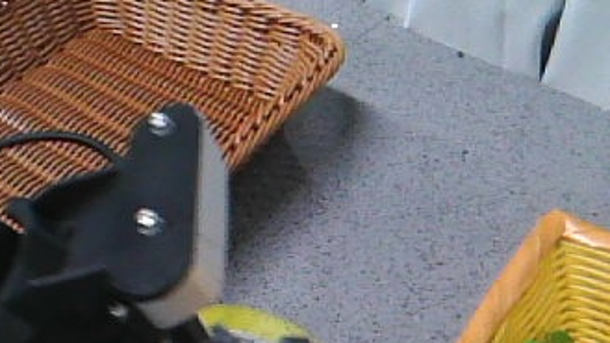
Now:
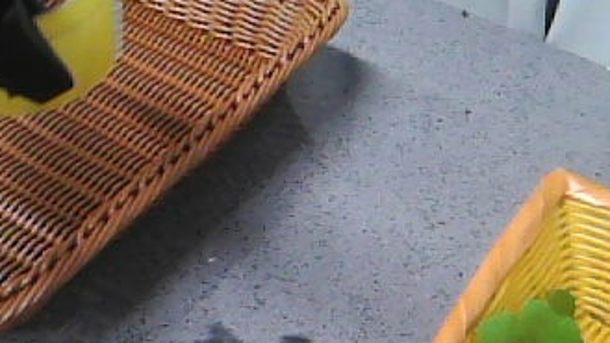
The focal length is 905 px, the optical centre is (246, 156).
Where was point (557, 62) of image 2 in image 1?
[552, 102]
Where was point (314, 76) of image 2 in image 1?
[312, 117]
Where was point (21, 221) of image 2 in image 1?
hidden
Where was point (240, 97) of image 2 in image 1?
[238, 138]
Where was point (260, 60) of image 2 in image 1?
[258, 101]
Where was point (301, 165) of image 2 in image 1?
[299, 206]
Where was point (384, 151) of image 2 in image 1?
[382, 191]
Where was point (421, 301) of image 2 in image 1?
[420, 342]
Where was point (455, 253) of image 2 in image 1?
[453, 293]
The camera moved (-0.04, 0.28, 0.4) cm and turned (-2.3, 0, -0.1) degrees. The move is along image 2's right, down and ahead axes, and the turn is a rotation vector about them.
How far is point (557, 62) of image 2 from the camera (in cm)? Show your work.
Same point in image 1: (552, 102)
Lens distortion: small
Corrected for the turn = (552, 102) rotated by (2.3, 0, 0.1) degrees = (553, 66)
Disparity in x = 553 - 557 = -4 px, too small to triangulate
Depth by eye ~ 64.5 cm
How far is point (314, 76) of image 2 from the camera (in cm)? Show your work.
Same point in image 1: (312, 117)
Lens distortion: small
Corrected for the turn = (312, 117) rotated by (2.3, 0, 0.1) degrees = (312, 81)
Disparity in y = 81 - 76 = 5 px, too small to triangulate
Depth by eye ~ 62.4 cm
